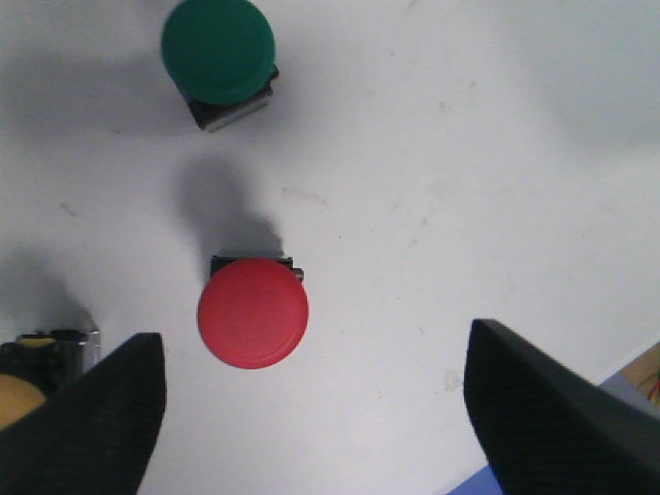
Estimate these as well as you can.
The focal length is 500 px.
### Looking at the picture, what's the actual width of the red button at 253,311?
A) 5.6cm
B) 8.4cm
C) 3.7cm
C

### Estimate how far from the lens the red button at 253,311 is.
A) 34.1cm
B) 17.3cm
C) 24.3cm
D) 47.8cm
B

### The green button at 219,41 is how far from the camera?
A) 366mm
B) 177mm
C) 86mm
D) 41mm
B

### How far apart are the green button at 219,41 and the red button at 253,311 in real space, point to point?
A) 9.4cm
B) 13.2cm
A

